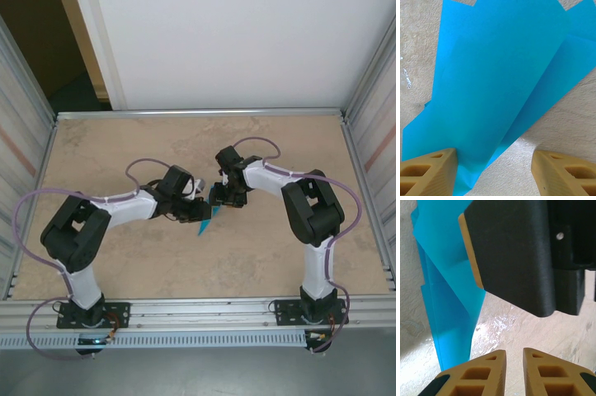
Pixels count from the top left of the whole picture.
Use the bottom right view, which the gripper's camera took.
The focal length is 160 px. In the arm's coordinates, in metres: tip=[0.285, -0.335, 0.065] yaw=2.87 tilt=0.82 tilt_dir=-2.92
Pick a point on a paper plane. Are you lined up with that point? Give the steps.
Paper plane: at (444, 298)
Spot straight below the gripper: (474, 335)
Gap right in the image ≈ -0.023 m
Gap up in the image ≈ 0.031 m
Image right, in the arm's axes = (cos(yaw), sin(yaw)) = (cos(2.87), sin(2.87)) = (-0.963, 0.268)
Image up, in the arm's axes = (-sin(yaw), cos(yaw)) = (-0.268, -0.963)
Move = gap right × image right + gap up × image up = -0.023 × (-0.963, 0.268) + 0.031 × (-0.268, -0.963) = (0.014, -0.036) m
Target = tip + move = (0.285, -0.335) + (0.014, -0.036) = (0.299, -0.371) m
Length of the move = √(0.014² + (-0.036)²) = 0.039 m
Lined up (within 0.02 m)? 0.039 ≥ 0.02, so no
